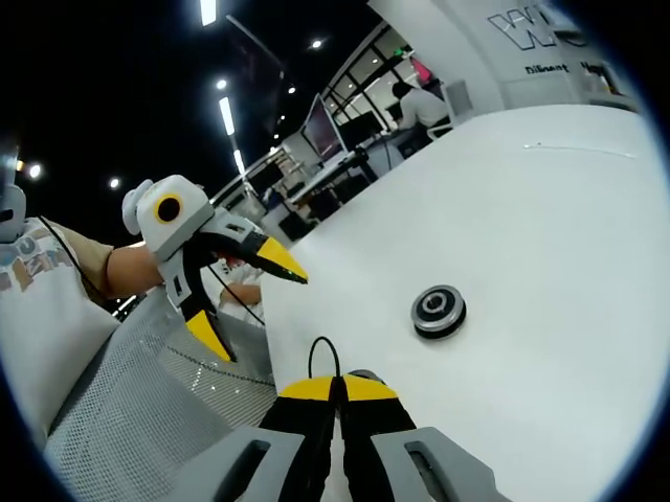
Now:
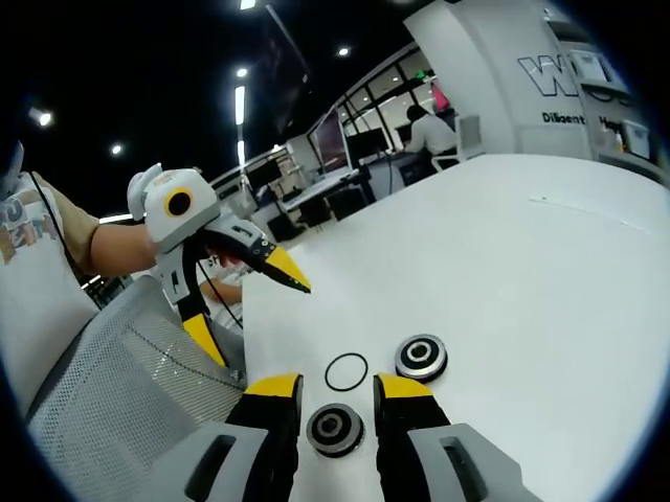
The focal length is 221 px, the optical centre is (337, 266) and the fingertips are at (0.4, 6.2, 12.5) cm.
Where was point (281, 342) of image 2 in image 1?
[296, 331]
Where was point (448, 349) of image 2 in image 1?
[463, 297]
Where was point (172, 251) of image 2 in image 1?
[171, 258]
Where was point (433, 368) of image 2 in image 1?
[452, 317]
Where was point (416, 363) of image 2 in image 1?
[433, 315]
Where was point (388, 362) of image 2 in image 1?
[406, 321]
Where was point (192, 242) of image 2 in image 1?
[190, 246]
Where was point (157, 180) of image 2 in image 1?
[147, 193]
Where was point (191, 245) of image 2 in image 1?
[189, 249]
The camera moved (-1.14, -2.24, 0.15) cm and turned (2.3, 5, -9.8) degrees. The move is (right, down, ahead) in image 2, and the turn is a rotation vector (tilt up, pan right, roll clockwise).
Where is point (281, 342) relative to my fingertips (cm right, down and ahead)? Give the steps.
In image 1: (296, 331)
Lens distortion: too large to triangulate
Estimated depth ≈ 26.8 cm
Right of the camera ≈ -7.3 cm
Down from the camera ≈ 9.9 cm
Offset = (right, down, depth) − fingertips = (-7.3, 9.9, 26.8) − (0.4, 6.2, 12.5) = (-7.7, 3.7, 14.3) cm
If I closed now, would that point be between the fingertips? no
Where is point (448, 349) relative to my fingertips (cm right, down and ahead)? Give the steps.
In image 1: (463, 297)
Lens distortion: too large to triangulate
Estimated depth ≈ 16.4 cm
Right of the camera ≈ 9.6 cm
Down from the camera ≈ 7.2 cm
Offset = (right, down, depth) − fingertips = (9.6, 7.2, 16.4) − (0.4, 6.2, 12.5) = (9.2, 1.0, 3.9) cm
If I closed now, would that point be between the fingertips? no
